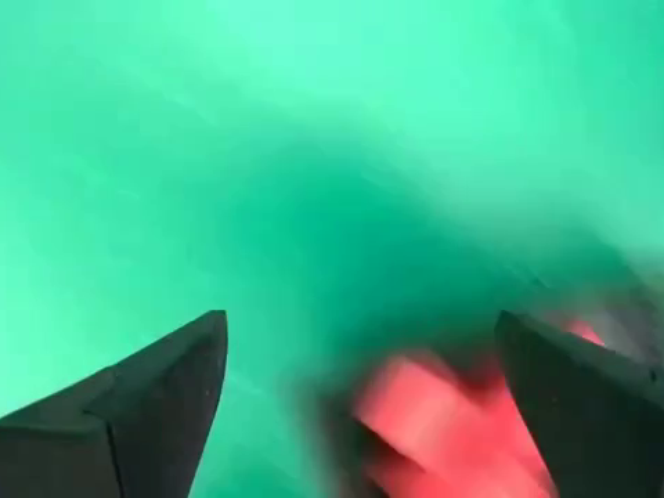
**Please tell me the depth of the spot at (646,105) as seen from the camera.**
around 17.3 cm

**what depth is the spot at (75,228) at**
around 19.0 cm

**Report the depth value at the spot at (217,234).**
around 18.9 cm

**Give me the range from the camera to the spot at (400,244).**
around 18.7 cm

